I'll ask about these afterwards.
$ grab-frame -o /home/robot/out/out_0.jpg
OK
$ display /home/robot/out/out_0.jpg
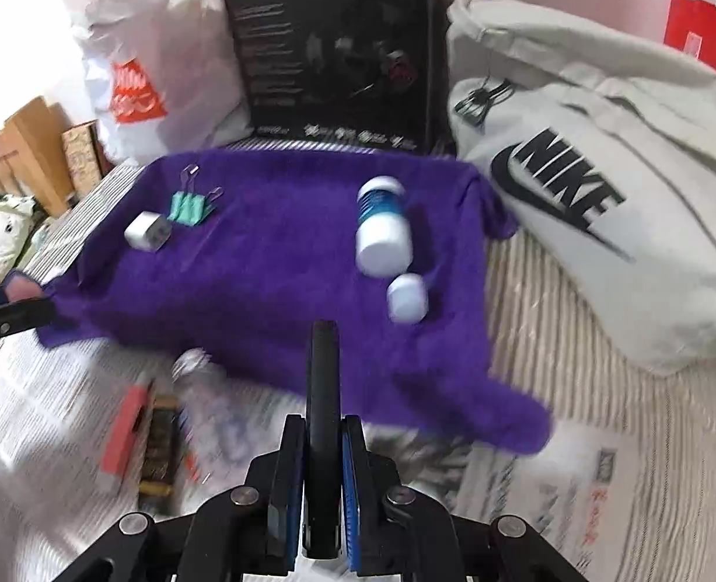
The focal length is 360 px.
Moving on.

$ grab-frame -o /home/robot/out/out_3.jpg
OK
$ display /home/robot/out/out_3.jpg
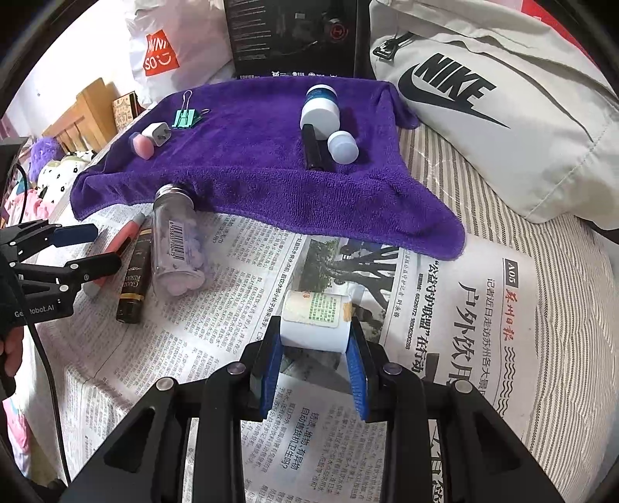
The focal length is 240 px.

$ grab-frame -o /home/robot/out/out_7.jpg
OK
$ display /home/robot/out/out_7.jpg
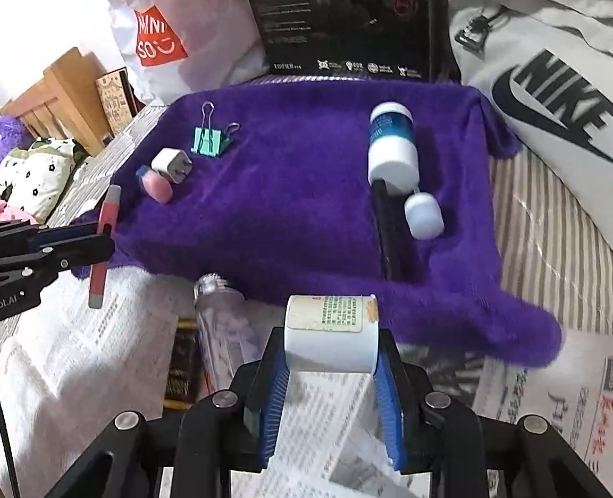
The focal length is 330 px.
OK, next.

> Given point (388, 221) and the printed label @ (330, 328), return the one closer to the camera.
That would be the printed label @ (330, 328).
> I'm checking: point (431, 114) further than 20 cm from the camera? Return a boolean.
True
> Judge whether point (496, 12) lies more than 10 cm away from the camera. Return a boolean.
True
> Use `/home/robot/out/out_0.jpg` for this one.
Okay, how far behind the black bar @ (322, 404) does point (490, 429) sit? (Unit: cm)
Point (490, 429) is farther by 7.0 cm.
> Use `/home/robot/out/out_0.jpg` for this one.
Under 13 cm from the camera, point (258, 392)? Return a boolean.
False
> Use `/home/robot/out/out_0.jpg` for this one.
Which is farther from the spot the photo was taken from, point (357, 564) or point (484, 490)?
Point (484, 490) is more distant.
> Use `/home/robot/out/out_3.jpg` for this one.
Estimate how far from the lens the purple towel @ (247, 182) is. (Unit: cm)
Somewhere near 14.0 cm.
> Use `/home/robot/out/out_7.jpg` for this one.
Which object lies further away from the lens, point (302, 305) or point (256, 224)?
My answer is point (256, 224).
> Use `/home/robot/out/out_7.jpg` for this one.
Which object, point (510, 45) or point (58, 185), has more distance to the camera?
Point (58, 185) is further away.
